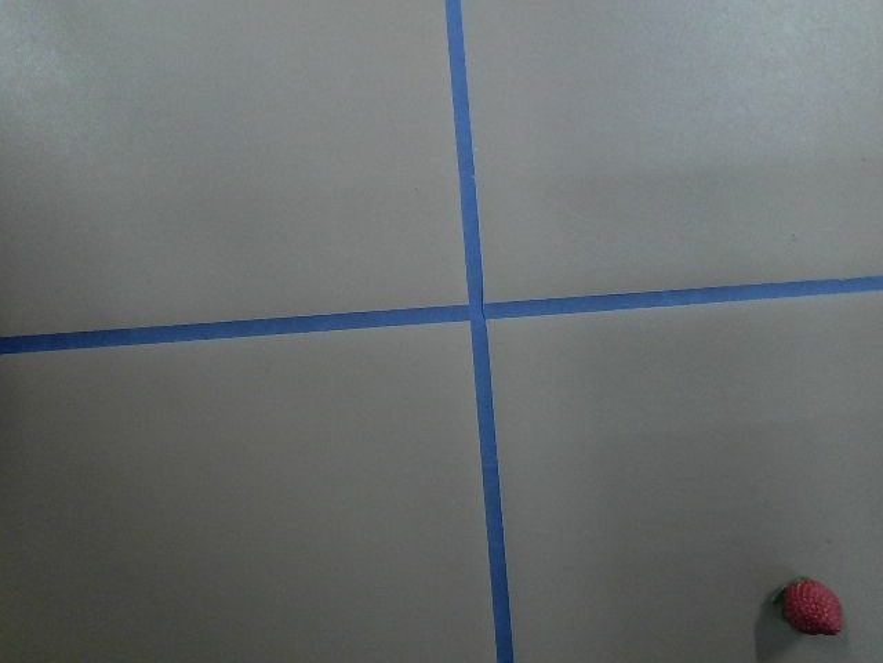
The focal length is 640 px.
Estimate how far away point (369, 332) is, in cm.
39.1
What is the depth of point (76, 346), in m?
0.382
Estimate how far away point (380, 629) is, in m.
0.381
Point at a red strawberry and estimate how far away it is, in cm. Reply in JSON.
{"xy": [810, 607], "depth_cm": 36.9}
